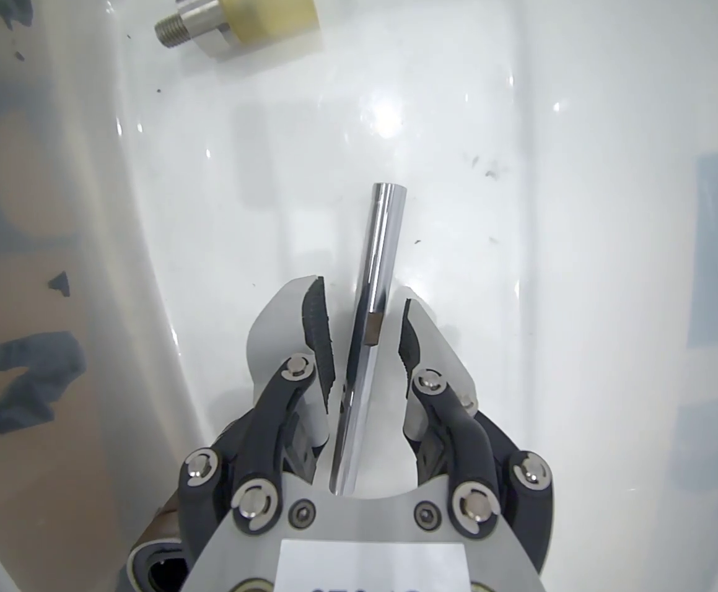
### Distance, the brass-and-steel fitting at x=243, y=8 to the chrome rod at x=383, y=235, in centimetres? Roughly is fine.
approx 10 cm

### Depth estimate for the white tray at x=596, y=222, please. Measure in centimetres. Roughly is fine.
About 13 cm.

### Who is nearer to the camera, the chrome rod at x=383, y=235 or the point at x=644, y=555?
Pretty sure it's the chrome rod at x=383, y=235.

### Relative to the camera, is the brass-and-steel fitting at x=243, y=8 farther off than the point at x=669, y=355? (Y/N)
N

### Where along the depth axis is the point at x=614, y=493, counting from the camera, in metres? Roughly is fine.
Close to 0.15 m.

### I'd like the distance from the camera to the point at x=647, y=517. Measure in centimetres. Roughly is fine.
15 cm, roughly.

